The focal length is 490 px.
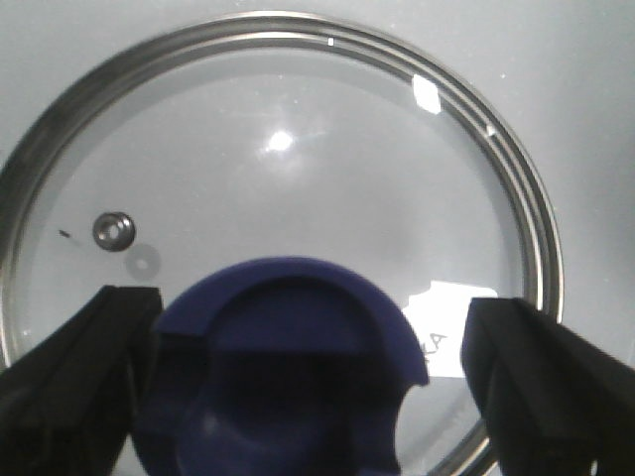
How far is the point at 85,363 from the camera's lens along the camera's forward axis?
77 millimetres

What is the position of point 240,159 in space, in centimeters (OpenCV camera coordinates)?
(-2.4, -1.7, 14.9)

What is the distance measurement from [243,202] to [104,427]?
0.09 meters

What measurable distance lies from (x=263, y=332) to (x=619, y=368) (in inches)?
2.49

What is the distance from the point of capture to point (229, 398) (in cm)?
10.3

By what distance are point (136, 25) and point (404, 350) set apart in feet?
0.38

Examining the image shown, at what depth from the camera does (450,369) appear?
16.7 cm

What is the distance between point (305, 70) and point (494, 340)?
9.5 cm

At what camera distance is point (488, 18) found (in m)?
0.15

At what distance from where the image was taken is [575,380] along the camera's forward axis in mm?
77

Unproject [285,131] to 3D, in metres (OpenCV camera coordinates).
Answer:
(-0.010, -0.026, 0.149)

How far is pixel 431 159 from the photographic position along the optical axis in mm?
154

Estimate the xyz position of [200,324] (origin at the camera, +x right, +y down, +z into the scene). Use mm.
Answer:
(-23, 21, 96)

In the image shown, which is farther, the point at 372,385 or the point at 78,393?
the point at 372,385

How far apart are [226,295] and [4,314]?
9.4cm

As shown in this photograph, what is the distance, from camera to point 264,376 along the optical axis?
0.10m

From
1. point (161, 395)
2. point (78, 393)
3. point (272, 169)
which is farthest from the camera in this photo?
point (272, 169)

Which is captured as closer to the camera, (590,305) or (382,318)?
(382,318)

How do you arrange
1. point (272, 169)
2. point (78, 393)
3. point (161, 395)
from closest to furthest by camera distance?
point (78, 393) < point (161, 395) < point (272, 169)

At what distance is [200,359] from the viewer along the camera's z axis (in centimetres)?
9.8

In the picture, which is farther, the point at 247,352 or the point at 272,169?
the point at 272,169

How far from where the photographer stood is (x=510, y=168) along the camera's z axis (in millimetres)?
147

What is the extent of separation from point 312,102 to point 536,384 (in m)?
0.10
